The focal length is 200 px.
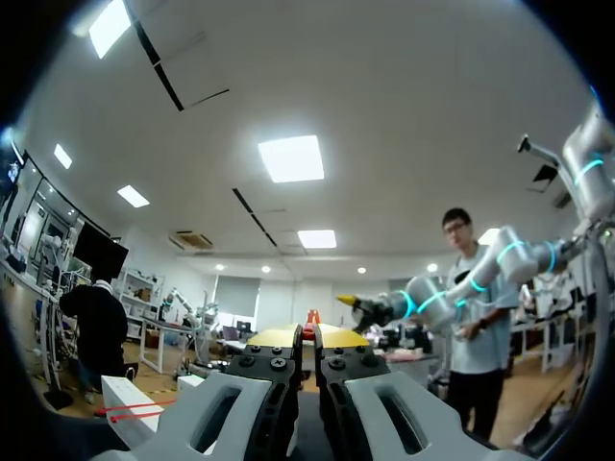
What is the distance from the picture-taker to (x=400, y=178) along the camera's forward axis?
2.120 meters

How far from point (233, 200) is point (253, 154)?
3.063 ft

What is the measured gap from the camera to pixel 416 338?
11.745 ft

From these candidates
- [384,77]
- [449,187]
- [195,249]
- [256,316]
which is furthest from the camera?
[256,316]

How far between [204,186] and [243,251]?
213.0 centimetres

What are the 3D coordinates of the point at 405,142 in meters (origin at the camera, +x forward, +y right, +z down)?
(1.667, 0.911, -0.921)

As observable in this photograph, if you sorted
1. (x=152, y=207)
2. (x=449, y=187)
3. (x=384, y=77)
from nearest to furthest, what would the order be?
(x=384, y=77)
(x=449, y=187)
(x=152, y=207)

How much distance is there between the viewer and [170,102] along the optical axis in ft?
4.044

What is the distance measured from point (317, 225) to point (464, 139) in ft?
7.829

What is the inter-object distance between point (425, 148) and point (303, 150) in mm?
1234

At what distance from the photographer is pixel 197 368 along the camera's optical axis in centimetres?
191.5

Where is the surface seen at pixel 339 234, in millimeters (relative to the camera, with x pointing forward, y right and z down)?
(3398, 467, -47)

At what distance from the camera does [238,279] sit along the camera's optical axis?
592.6cm

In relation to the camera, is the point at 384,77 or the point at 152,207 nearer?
the point at 384,77

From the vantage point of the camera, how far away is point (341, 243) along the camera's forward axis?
3.682m

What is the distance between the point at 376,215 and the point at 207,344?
3116 mm

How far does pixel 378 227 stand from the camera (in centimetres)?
310.7

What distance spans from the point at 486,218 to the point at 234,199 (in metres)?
4.083

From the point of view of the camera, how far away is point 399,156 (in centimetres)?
183.0

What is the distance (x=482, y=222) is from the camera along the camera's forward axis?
8.687ft

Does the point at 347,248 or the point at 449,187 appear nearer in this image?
the point at 449,187

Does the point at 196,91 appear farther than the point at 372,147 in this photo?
No

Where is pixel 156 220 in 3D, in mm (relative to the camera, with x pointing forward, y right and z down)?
(3186, -3103, -344)
